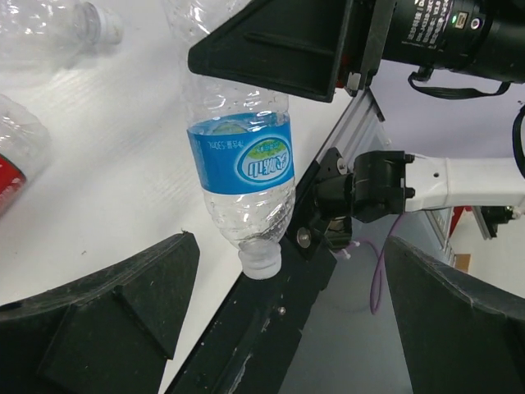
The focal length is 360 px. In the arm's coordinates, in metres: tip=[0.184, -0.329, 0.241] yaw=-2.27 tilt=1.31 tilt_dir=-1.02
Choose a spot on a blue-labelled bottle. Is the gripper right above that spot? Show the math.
Blue-labelled bottle: pixel (242, 160)
Spot straight below the gripper: (88, 267)
Gap right in the picture: about 0.010 m
Gap up in the picture: about 0.052 m
Picture right, in the arm's axes = (cos(yaw), sin(yaw)) = (cos(-2.27), sin(-2.27)) = (-0.644, -0.765)
Picture up, in the arm's axes = (-sin(yaw), cos(yaw)) = (0.765, -0.644)
Move = gap right * picture right + gap up * picture up = 0.010 * (-0.644, -0.765) + 0.052 * (0.765, -0.644) = (0.033, -0.041) m
New position = tip + move = (0.184, -0.329) + (0.033, -0.041) = (0.217, -0.370) m
Length of the move = sqrt(0.033^2 + (-0.041)^2) = 0.053 m
Lined up (within 0.02 m)? 0.053 >= 0.02, so no
